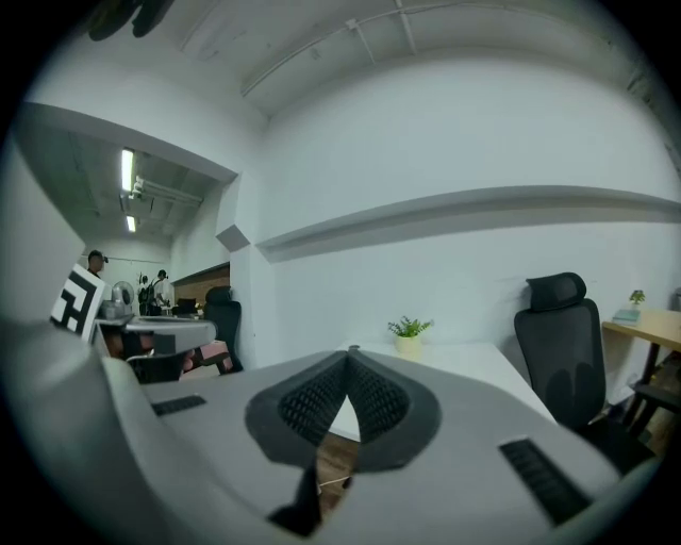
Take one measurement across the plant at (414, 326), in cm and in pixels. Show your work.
Physical size ≈ 20.7 cm
Endpoints: (388, 326), (430, 326)
Size in the image = 430 − 388 = 42 px
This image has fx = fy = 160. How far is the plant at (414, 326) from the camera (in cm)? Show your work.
Distance = focal length × physical size ÷ size in the image = 160 × 20.7 ÷ 42 = 78.9 cm
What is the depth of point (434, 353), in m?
0.634
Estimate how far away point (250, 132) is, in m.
1.296
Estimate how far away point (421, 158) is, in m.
0.666
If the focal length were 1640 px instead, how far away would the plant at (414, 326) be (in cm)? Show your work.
Distance = focal length × physical size ÷ size in the image = 1640 × 20.7 ÷ 42 = 808.3 cm
